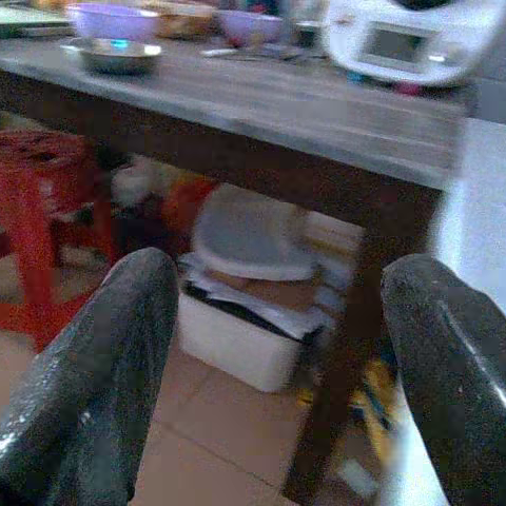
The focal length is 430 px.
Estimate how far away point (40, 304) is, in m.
0.96
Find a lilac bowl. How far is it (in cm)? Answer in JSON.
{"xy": [239, 25], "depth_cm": 94.2}
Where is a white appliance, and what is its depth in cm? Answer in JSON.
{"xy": [380, 39], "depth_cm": 76.2}
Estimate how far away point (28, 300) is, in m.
0.96
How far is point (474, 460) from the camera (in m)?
0.06
